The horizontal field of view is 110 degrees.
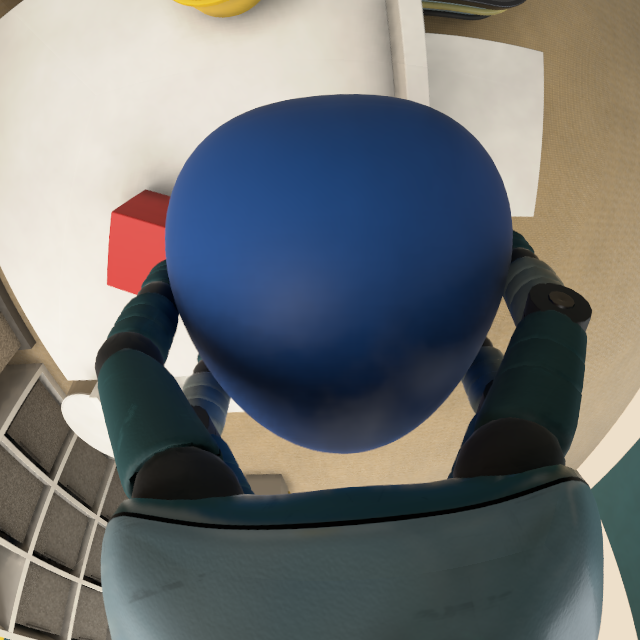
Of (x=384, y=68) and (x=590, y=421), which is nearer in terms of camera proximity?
(x=384, y=68)

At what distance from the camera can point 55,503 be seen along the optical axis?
1.155 m

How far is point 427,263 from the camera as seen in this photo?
6.1 centimetres

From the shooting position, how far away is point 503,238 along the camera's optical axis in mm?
77

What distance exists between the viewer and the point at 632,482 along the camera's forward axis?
2143mm

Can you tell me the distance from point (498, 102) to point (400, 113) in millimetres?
605

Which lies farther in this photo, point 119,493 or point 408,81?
point 119,493

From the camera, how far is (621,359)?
137.3 centimetres

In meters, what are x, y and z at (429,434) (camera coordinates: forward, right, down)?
(1.614, 0.577, 0.603)

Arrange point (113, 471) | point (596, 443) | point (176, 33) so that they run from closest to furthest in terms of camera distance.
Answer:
point (176, 33) → point (113, 471) → point (596, 443)

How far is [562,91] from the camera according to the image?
0.651m

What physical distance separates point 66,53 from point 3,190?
24.7cm

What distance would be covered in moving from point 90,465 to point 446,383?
2.190m

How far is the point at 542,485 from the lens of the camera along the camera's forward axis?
0.031 metres

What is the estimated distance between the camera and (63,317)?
48.4 centimetres

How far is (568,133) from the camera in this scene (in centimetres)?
73.0

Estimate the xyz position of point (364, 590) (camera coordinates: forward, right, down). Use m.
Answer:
(0.024, 0.004, 0.026)

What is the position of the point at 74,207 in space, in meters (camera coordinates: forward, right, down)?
(0.370, -0.355, -0.163)

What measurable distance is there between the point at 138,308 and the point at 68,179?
0.444 metres

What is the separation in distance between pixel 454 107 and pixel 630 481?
13.716 ft

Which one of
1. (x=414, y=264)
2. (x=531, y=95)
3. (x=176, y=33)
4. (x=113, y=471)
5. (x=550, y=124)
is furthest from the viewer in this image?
(x=113, y=471)

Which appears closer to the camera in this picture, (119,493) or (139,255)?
(139,255)
